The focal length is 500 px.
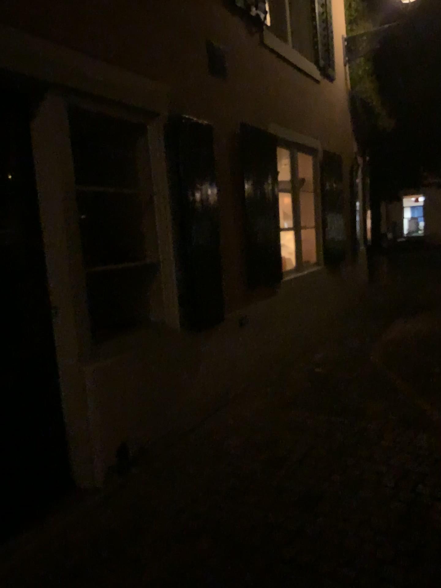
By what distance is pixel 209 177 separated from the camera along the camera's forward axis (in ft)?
11.9

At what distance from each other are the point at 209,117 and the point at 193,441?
249cm

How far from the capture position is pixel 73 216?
278 cm

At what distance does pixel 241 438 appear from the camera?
339cm

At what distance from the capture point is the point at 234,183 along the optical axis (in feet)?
14.1

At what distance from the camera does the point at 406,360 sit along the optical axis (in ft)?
15.5

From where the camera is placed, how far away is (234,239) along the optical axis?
4301 mm

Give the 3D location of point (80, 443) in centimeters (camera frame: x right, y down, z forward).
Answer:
(-80, 89, 284)

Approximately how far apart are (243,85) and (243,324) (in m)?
2.21

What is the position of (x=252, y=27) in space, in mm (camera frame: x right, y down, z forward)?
(328, -2575, 4906)

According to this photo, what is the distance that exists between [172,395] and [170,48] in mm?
2433

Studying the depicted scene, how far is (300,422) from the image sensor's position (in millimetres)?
3590

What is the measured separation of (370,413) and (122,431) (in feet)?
6.05

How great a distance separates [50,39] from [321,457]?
2.83 m

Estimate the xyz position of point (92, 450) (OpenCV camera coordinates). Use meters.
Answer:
(-0.73, 0.93, 2.85)

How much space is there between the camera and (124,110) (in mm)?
3131

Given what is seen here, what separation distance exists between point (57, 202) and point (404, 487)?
246cm

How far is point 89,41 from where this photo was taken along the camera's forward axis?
110 inches
